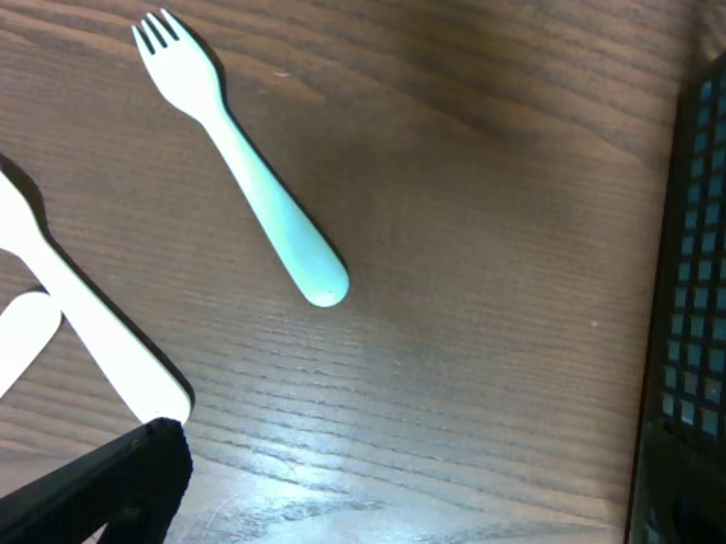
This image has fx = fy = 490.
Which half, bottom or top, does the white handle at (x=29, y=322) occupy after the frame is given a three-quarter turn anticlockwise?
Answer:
top
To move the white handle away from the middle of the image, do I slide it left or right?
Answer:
left
